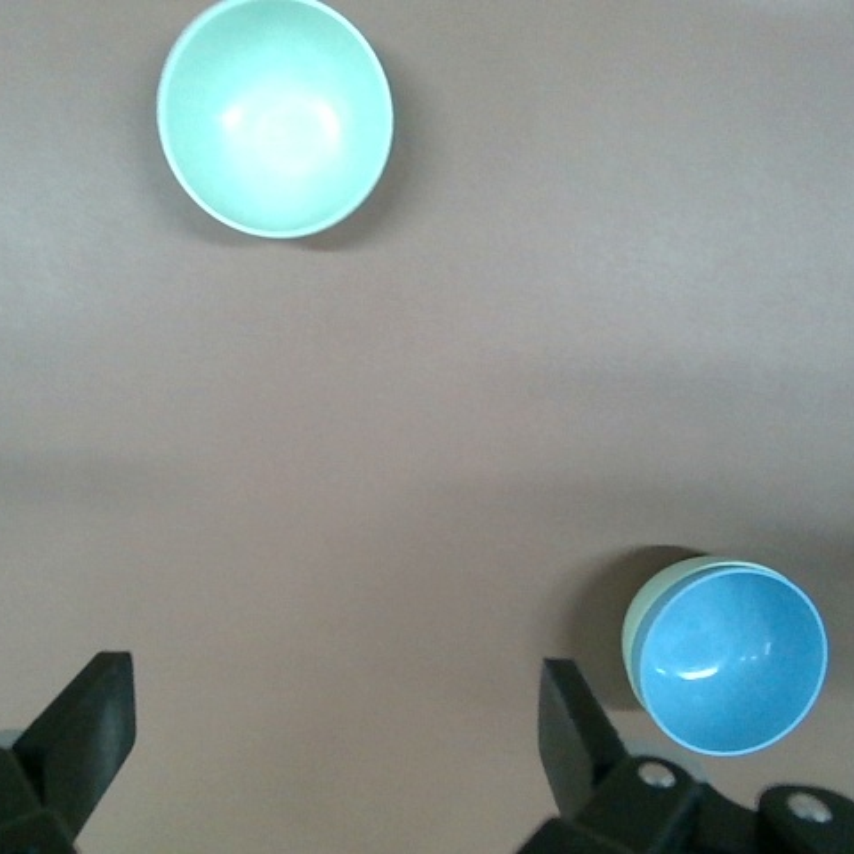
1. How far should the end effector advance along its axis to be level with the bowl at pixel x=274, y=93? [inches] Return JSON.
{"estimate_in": 11.4}
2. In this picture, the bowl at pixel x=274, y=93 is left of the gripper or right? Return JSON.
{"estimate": "left"}
